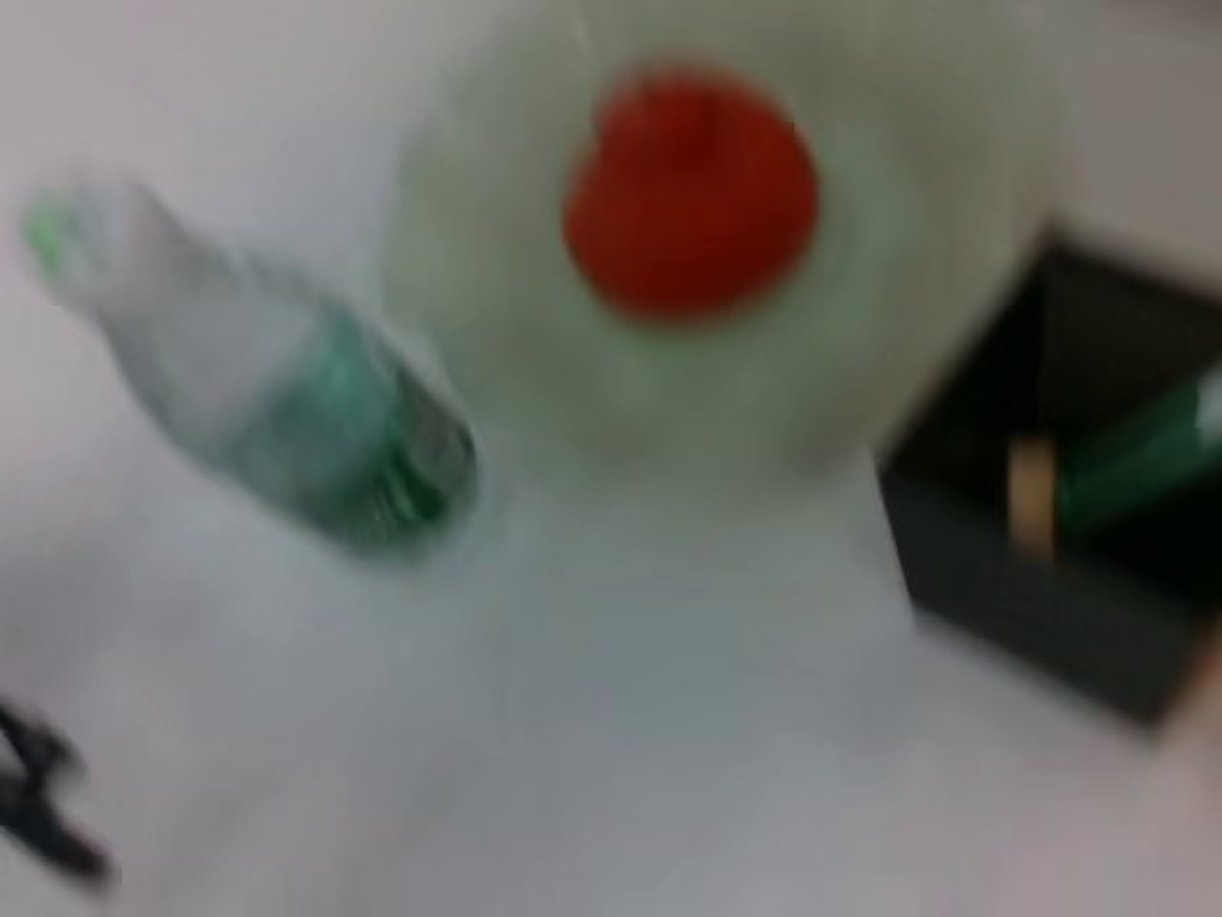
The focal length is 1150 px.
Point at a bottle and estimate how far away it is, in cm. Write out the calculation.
Position in the image: (270, 383)
Opposite edges: (187, 452), (300, 277)
Size in the image = √((300 - 187)² + (452 - 277)²) = 208 px
Physical size ≈ 5.4 cm
Depth = focal length × physical size / size in the image = 1150 × 5.4 / 208 = 29.9 cm
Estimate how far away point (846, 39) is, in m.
0.401
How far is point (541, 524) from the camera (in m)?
0.370
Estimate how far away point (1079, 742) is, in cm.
29.7
